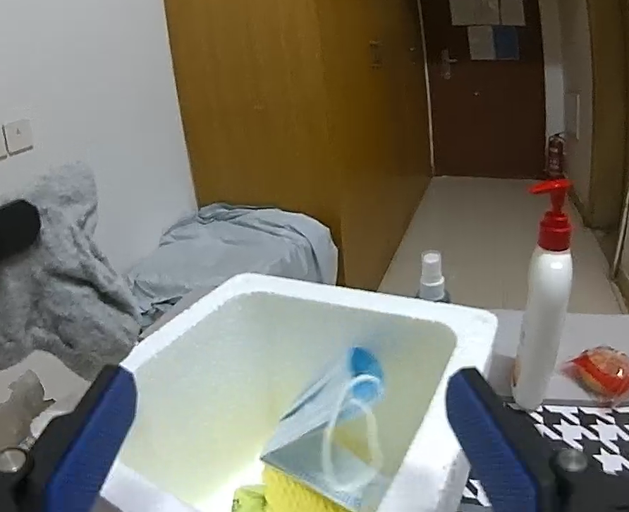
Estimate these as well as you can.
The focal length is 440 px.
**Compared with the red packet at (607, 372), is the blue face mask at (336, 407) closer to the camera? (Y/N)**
Y.

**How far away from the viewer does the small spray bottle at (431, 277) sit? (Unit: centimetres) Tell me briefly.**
The small spray bottle at (431, 277) sits about 37.1 cm away.

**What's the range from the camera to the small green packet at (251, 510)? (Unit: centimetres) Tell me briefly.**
Roughly 23.5 cm from the viewpoint.

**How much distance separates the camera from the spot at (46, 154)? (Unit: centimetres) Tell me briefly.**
It's about 101.2 cm away.

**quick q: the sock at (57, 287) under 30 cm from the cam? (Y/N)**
Y.

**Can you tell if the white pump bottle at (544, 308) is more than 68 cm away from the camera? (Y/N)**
N.

